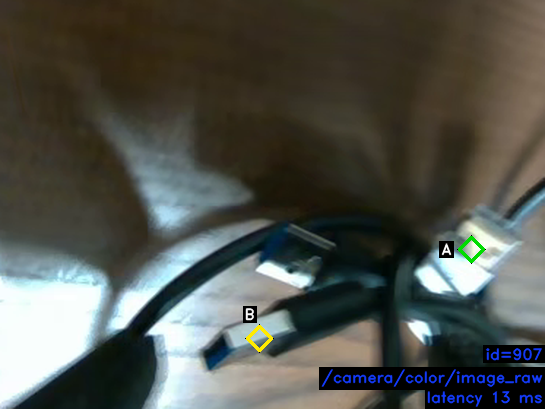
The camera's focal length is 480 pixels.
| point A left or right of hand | Right |
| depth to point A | 0.11 m |
